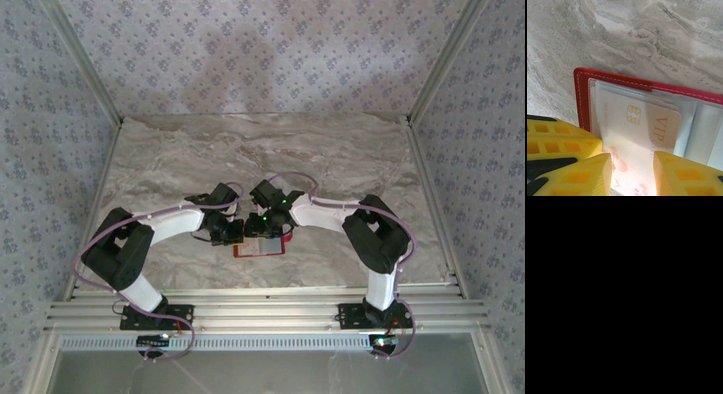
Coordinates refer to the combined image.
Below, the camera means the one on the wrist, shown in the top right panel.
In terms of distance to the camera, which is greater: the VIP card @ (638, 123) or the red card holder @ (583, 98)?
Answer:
The red card holder
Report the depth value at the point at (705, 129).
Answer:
8.3cm
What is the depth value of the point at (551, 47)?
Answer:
13.5cm
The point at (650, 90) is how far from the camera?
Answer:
9.5cm
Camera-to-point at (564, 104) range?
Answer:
14.9cm
